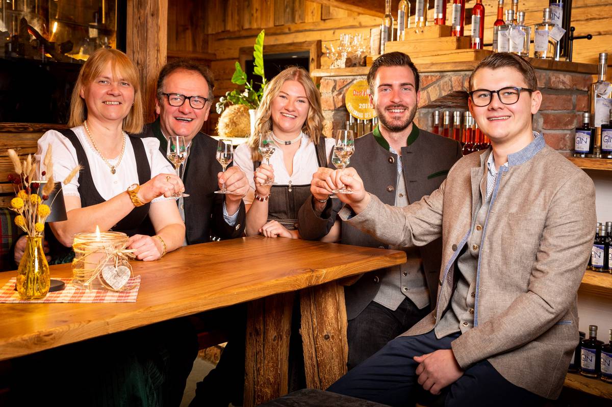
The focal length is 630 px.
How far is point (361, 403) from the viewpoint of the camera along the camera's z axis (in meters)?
1.49

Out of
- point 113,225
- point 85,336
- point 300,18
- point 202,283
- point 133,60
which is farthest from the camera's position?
point 300,18

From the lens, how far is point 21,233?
2611mm

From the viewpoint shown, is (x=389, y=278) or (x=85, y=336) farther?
(x=389, y=278)

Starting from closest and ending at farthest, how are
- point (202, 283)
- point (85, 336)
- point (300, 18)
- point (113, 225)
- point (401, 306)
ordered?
1. point (85, 336)
2. point (202, 283)
3. point (113, 225)
4. point (401, 306)
5. point (300, 18)

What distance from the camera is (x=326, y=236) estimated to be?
280cm

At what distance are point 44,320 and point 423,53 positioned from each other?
3.12 meters

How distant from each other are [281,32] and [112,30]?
4754 millimetres

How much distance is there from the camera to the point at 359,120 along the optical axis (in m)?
4.20

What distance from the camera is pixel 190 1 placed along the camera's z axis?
8812 mm

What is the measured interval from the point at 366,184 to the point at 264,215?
1.51ft

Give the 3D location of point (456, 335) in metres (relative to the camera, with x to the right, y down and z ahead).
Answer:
(0.49, 0.43, 2.06)

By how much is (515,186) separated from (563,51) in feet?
6.74

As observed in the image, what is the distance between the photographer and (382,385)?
2051 mm

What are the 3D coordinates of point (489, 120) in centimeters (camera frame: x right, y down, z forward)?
(60, -27, 206)

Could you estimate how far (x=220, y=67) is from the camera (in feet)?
28.7

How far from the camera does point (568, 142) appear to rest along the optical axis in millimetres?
3463

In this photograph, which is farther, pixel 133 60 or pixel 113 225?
pixel 133 60

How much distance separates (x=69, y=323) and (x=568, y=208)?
140cm

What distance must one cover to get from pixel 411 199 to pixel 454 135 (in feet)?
4.18

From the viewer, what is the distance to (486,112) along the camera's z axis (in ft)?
6.78

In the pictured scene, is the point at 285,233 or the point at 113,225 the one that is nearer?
the point at 113,225

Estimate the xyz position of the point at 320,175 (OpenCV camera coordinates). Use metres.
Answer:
(0.05, -0.10, 2.26)
